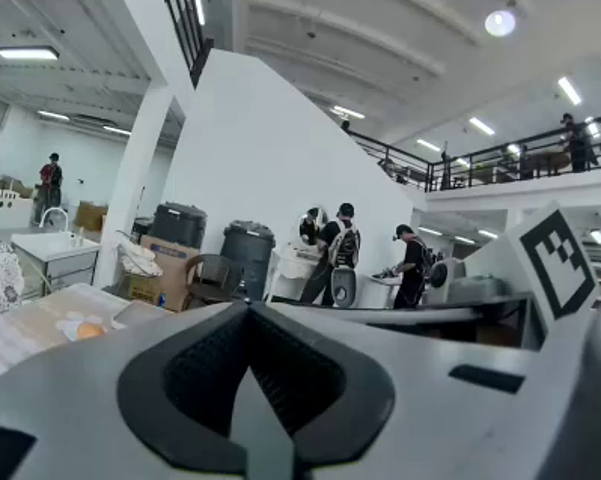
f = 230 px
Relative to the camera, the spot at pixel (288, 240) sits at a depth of 329 cm.
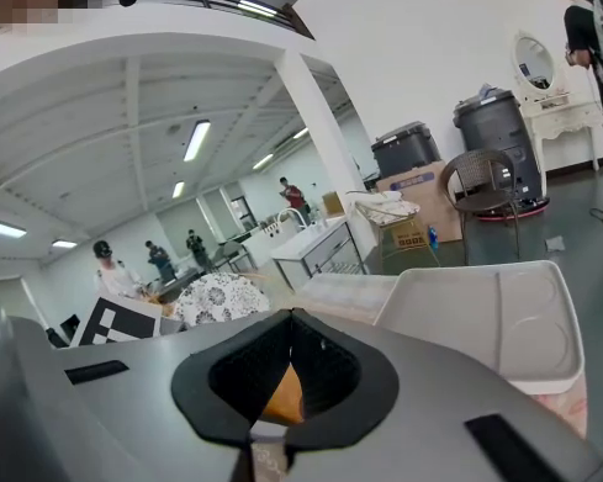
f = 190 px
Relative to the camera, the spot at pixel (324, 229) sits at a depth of 162 cm.
